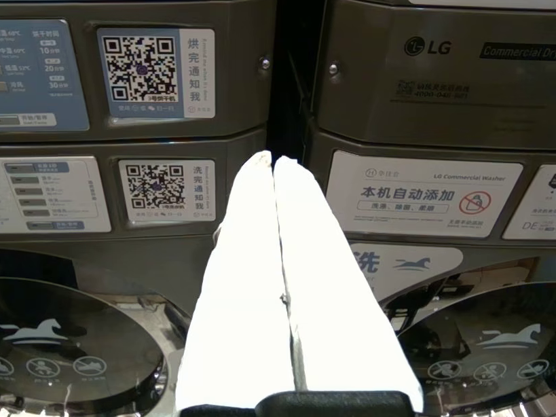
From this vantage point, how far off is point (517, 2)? 36.9 cm
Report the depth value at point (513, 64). 40.2 cm
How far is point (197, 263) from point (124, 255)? 9.1 cm
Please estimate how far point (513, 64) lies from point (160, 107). 31.3 cm
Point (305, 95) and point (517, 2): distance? 19.4 cm
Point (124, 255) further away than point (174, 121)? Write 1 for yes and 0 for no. 1
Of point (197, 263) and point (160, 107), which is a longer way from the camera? point (197, 263)
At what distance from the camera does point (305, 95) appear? 47.0 cm
